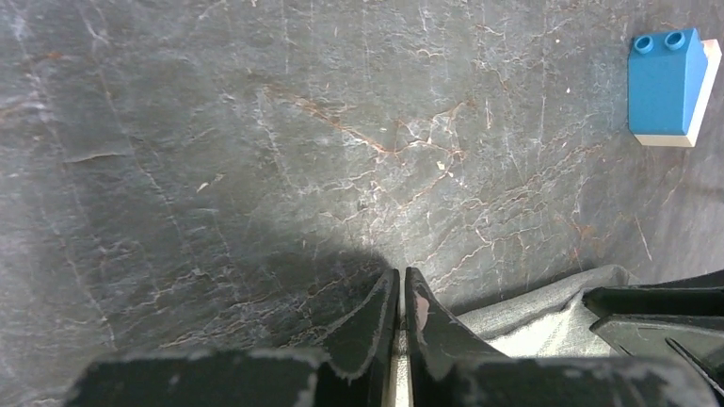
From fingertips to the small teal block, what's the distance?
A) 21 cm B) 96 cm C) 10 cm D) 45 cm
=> A) 21 cm
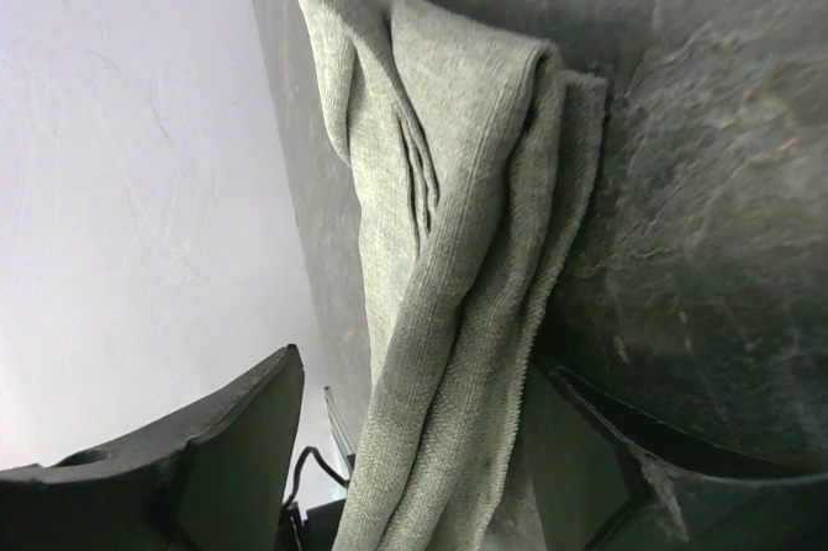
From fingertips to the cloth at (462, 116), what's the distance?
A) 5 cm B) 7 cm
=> B) 7 cm
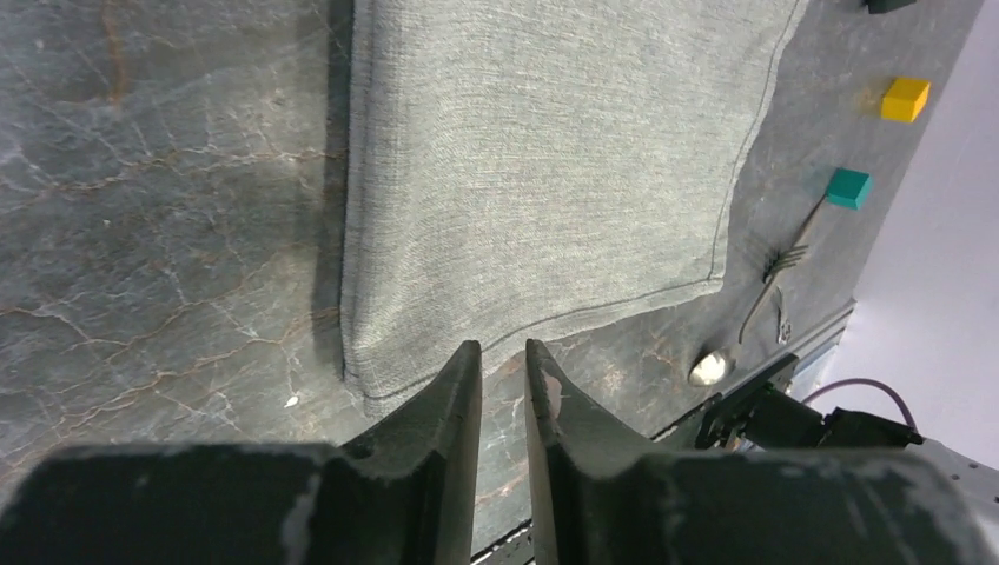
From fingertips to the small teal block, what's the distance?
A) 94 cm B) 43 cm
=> B) 43 cm
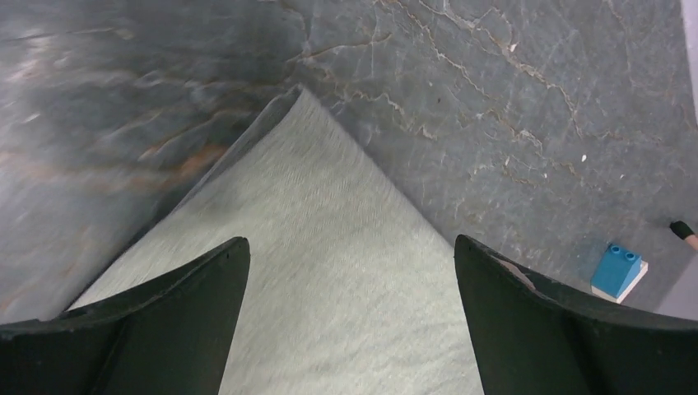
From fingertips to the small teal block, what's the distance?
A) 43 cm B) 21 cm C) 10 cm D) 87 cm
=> A) 43 cm
